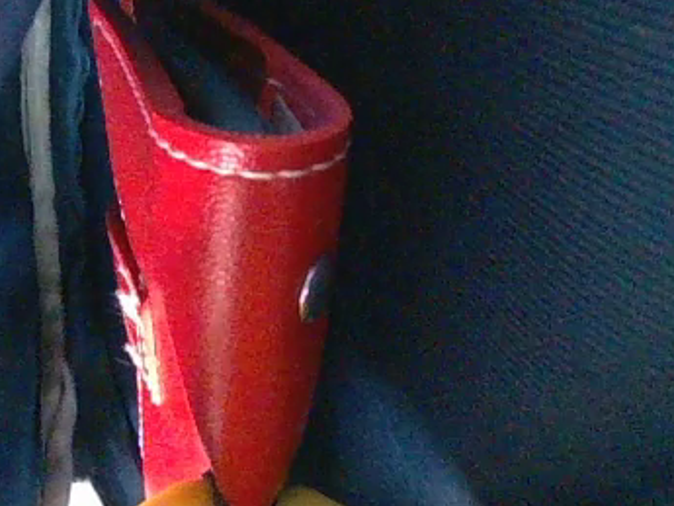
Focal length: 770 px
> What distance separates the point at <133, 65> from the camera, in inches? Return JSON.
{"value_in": 3}
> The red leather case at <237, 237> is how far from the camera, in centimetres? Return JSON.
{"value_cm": 7}
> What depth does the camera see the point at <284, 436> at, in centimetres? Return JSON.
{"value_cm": 8}
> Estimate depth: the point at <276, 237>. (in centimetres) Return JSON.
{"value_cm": 7}
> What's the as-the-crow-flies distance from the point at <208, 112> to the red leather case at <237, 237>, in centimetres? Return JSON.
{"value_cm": 2}
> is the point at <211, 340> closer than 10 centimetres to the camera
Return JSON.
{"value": true}
